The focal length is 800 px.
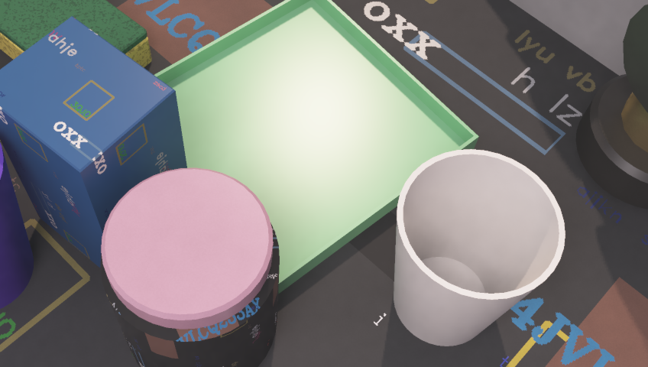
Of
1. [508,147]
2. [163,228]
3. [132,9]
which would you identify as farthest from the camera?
[132,9]

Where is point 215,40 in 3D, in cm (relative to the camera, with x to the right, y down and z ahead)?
(-7.5, -9.8, 55.2)

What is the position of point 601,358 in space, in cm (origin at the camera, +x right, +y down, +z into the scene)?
(16.2, 10.3, 46.9)

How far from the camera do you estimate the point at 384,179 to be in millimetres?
518

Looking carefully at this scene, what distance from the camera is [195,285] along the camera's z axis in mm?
359

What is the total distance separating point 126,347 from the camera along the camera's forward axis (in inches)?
17.86

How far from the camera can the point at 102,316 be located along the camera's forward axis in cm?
46.2

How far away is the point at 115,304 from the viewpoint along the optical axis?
1.219ft

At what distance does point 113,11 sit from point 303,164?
16.6 cm

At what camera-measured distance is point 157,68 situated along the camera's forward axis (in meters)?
0.56

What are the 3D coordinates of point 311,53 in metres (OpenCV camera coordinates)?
(-0.009, -0.093, 0.568)

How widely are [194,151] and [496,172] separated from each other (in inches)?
7.91

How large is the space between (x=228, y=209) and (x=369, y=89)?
0.679 ft

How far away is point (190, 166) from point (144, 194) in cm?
13.4

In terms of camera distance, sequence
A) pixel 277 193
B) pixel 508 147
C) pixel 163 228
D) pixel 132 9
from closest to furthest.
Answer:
pixel 163 228 → pixel 277 193 → pixel 508 147 → pixel 132 9

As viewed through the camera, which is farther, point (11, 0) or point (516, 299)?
point (11, 0)

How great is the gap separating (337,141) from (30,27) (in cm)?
21.5

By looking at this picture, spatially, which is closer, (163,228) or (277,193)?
(163,228)

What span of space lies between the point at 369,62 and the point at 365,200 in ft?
0.37

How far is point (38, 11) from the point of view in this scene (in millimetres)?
534

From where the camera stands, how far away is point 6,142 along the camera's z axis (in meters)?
0.41

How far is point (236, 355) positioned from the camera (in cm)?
40.3

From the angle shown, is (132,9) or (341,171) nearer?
(341,171)
